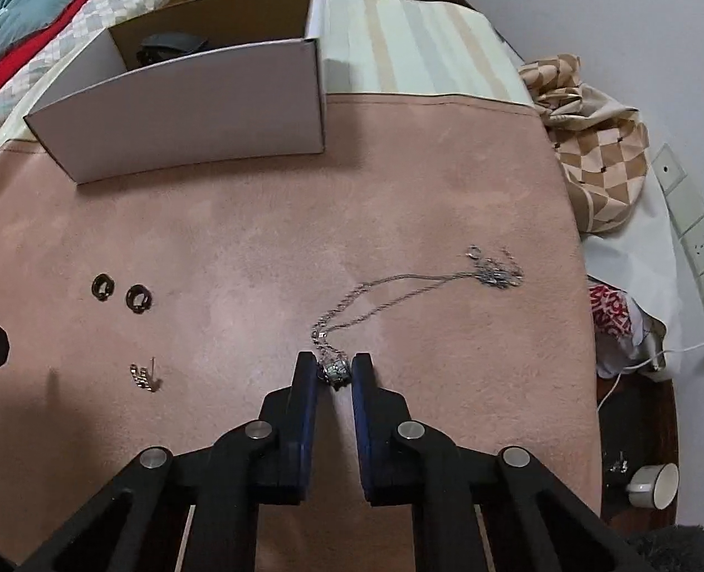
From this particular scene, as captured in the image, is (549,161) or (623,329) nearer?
(549,161)

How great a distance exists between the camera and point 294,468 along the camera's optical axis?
0.230 feet

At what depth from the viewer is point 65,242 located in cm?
15.6

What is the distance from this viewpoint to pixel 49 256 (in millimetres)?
152

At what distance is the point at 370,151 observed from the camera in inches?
7.13

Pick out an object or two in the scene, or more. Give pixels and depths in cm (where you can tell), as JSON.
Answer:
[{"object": "checked cloth", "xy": [592, 159], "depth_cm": 51.0}, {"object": "open white cardboard box", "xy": [191, 109], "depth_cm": 14.2}, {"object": "pink mat", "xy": [253, 209], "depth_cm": 16.3}, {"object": "cup", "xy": [656, 485]}, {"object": "silver necklace", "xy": [395, 284]}]

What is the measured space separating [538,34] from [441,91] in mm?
1041

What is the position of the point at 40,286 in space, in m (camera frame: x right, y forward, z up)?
(-0.187, 0.143, -0.002)

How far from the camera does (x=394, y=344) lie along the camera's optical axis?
0.14 m

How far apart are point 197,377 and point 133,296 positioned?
0.179 feet

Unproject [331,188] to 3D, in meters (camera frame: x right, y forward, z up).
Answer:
(-0.010, 0.169, 0.049)

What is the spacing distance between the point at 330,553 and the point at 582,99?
2.491ft

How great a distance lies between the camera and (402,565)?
0.10 meters

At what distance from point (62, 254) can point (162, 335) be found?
0.331 ft

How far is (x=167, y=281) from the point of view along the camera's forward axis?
0.15 m

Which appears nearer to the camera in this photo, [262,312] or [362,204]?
[262,312]

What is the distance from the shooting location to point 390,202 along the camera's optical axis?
0.544ft
